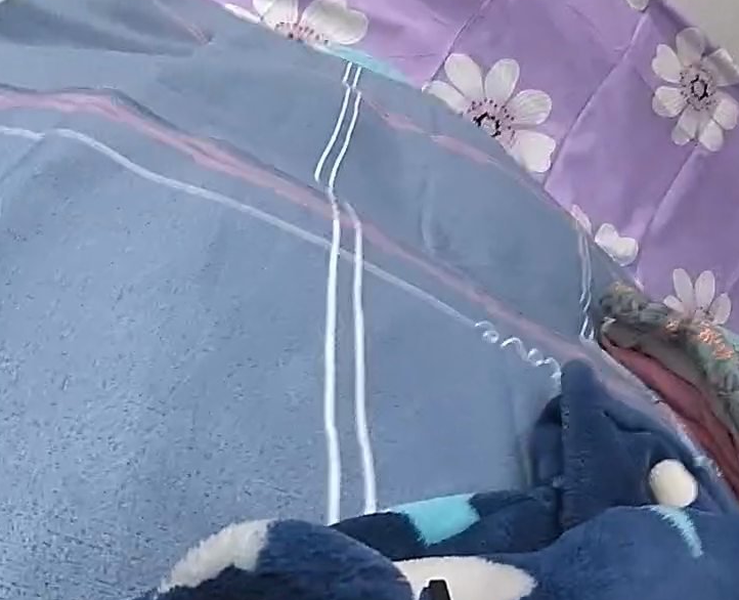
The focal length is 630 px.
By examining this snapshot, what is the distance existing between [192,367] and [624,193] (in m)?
1.045

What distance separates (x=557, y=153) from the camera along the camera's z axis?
1.031m

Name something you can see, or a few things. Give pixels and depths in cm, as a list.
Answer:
- purple flowered quilt (524,11): 97.3 cm

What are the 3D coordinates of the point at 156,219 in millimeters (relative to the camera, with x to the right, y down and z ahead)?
(-88, -36, 255)

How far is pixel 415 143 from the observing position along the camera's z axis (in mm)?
634

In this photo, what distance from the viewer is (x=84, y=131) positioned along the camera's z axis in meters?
0.281

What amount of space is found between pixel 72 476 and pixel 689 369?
495 millimetres

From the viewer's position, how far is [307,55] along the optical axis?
0.689 metres

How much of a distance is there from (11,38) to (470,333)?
0.371m

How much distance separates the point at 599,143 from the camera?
105.3cm

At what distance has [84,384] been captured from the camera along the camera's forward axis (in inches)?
6.88

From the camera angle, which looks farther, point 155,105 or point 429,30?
point 429,30

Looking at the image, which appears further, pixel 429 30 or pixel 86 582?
pixel 429 30

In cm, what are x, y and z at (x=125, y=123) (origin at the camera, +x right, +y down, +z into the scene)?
(-12.5, -9.8, 30.8)

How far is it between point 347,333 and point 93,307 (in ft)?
0.356

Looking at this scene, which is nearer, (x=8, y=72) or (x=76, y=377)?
(x=76, y=377)

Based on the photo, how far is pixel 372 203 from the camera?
511 mm

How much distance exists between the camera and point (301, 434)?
209mm
